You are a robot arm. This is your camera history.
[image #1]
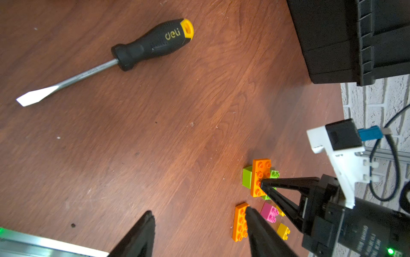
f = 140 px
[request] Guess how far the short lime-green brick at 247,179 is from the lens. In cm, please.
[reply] 27.0
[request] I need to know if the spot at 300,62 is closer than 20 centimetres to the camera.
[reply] No
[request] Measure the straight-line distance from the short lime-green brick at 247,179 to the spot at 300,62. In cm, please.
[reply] 30.2
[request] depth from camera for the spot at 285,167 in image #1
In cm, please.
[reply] 37.0
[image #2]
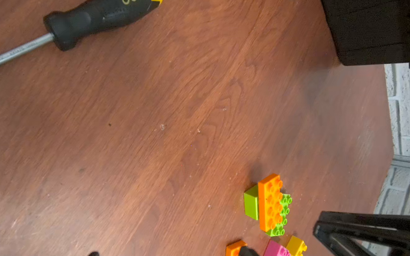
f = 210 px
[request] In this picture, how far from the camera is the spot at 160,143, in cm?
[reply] 19.8
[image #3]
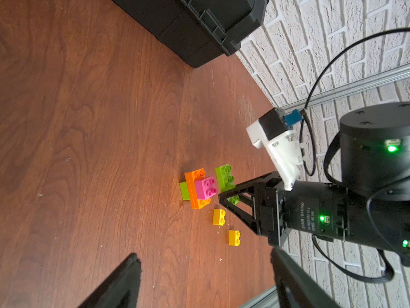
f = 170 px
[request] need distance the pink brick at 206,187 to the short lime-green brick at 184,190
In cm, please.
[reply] 4.5
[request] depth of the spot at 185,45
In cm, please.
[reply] 35.5
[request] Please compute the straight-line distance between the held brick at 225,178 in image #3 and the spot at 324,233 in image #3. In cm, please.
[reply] 15.4
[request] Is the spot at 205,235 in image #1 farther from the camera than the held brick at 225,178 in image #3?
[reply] No
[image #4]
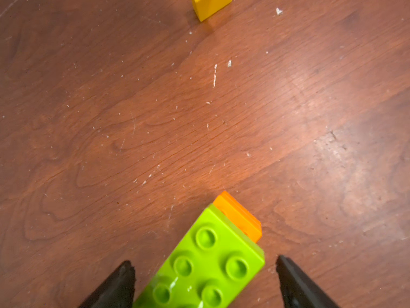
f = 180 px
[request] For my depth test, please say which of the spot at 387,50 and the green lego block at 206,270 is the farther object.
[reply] spot at 387,50
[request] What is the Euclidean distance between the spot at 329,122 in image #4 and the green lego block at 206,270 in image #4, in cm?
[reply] 13.3
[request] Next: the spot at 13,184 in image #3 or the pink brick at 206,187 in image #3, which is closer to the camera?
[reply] spot at 13,184 in image #3
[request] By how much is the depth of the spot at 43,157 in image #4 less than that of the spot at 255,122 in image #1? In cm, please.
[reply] 9.6
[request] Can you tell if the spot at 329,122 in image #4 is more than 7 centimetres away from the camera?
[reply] Yes
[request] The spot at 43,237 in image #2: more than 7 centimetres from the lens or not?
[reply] Yes
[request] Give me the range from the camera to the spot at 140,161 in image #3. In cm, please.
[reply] 27.8
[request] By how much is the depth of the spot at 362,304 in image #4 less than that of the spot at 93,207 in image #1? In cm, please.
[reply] 2.5
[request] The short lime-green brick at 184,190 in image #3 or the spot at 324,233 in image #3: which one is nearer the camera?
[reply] spot at 324,233 in image #3
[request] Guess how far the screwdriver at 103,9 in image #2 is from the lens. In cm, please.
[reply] 13.4
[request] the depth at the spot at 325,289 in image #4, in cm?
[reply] 13.0
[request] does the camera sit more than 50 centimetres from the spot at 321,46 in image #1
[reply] No
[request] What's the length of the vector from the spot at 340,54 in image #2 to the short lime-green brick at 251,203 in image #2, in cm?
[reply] 32.2
